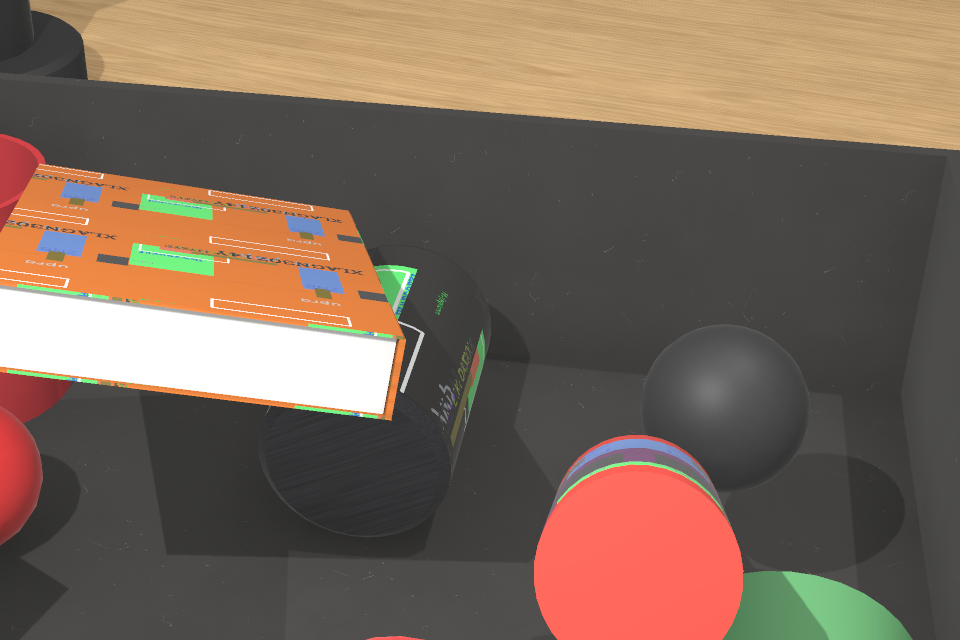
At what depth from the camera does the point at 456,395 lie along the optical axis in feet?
1.921

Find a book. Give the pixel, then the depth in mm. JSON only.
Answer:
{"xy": [195, 295], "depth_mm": 461}

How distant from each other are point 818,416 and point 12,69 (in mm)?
520

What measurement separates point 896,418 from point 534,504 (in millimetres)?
173

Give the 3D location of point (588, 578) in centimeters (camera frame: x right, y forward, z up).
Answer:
(2.7, 37.7, -6.4)

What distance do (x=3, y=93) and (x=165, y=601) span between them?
254 mm

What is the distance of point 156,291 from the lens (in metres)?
0.457

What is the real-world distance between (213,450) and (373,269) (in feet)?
0.471

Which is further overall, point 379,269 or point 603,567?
point 379,269

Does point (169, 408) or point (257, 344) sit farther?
point (169, 408)

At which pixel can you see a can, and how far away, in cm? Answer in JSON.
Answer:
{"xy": [425, 426], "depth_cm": 55.7}

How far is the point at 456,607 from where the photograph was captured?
0.559m

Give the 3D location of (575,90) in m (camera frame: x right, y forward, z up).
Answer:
(0.061, 0.982, 0.147)

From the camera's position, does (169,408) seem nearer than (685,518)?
No

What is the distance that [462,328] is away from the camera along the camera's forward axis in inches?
24.17

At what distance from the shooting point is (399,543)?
0.590 metres

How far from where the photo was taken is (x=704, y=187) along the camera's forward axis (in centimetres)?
64.8

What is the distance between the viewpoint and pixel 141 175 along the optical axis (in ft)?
2.255

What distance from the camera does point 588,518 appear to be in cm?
37.7
